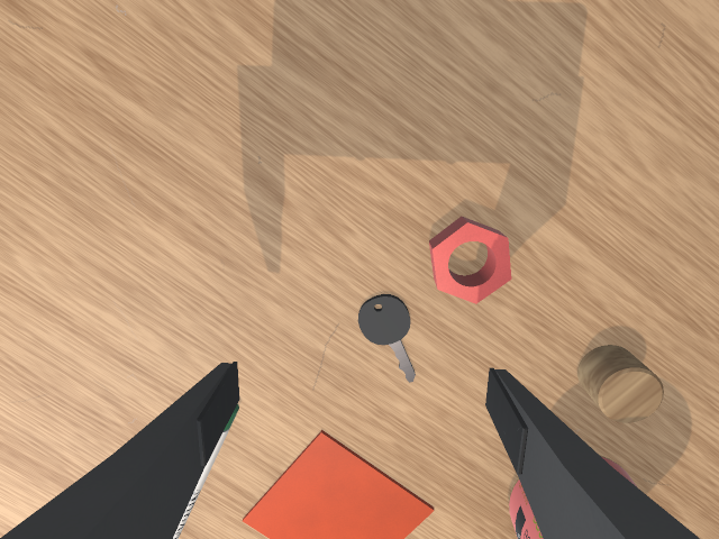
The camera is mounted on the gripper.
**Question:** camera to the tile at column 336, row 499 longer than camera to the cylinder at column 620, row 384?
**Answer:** yes

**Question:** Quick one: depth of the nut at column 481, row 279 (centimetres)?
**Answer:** 19.8

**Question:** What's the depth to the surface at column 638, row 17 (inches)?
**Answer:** 6.9

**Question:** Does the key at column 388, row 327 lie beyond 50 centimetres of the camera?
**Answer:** no

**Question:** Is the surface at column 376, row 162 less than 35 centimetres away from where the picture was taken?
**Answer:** yes

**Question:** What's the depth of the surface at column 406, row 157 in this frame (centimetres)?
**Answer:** 19.6

